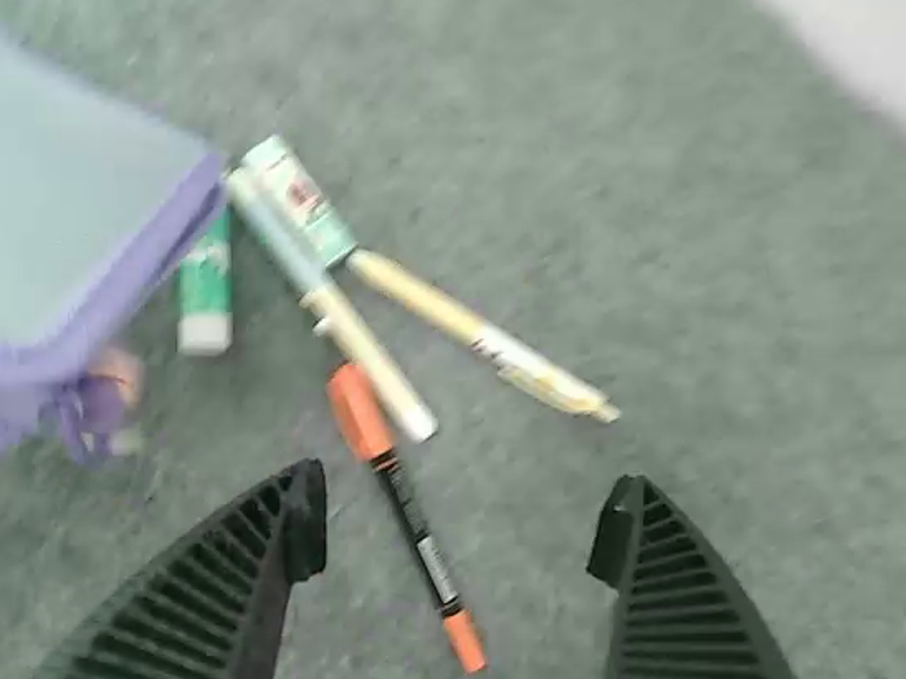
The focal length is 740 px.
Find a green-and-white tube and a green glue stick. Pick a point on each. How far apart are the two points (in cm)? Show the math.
Green-and-white tube: at (293, 200), depth ≈ 33.1 cm
Green glue stick: at (205, 291), depth ≈ 30.4 cm
Difference across the image ≈ 5.4 cm
Depth difference = 33.1 - 30.4 = 2.7 cm
Distance = sqrt(difference across the image^2 + depth difference^2) = sqrt(5.4^2 + 2.7^2) = 6.0 cm
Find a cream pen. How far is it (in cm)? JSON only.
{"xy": [486, 341], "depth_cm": 33.9}
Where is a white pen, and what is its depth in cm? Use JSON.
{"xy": [348, 341], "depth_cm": 32.2}
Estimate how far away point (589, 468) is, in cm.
34.4
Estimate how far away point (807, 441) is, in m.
0.368
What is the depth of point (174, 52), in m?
0.332
